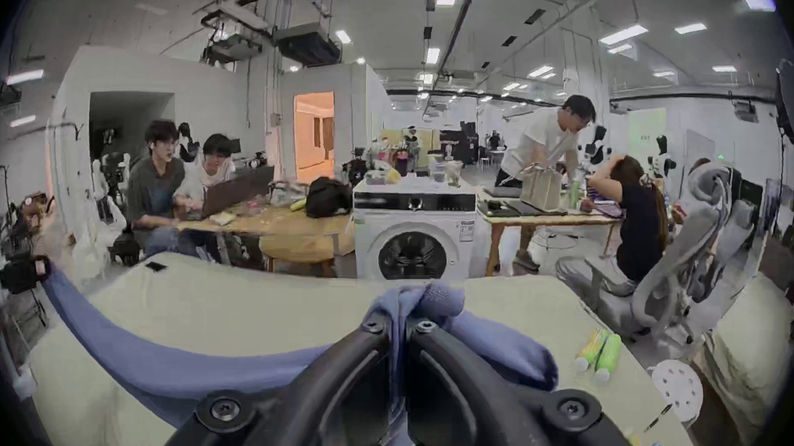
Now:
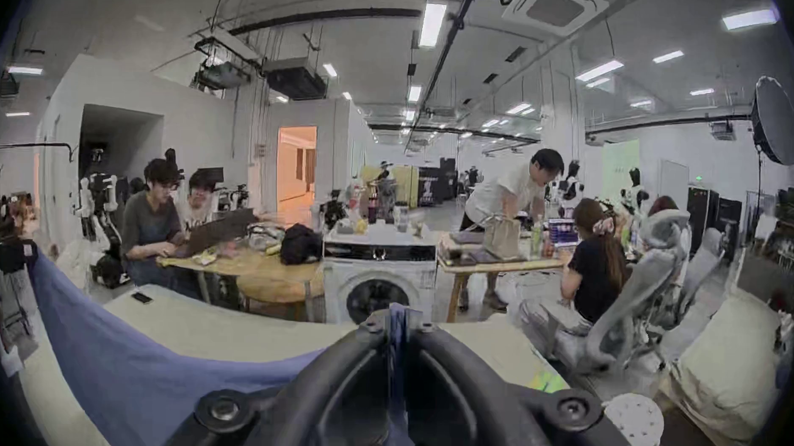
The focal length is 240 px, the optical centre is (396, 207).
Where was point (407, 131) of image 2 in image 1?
[425, 96]
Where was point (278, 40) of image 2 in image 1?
[287, 8]
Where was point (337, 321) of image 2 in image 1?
[370, 278]
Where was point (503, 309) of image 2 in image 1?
[535, 270]
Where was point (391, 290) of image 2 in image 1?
[425, 245]
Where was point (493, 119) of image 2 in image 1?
[513, 82]
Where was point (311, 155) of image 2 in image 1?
[328, 123]
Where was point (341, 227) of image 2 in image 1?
[371, 179]
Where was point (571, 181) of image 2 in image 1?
[598, 144]
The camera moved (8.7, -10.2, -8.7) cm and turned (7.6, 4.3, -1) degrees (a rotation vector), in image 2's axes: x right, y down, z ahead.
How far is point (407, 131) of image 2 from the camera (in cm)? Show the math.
In image 1: (425, 96)
Lens distortion: too large to triangulate
Depth by eye: about 825.5 cm
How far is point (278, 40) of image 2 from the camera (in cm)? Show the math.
In image 1: (287, 8)
Lens distortion: too large to triangulate
Depth by eye: about 483.2 cm
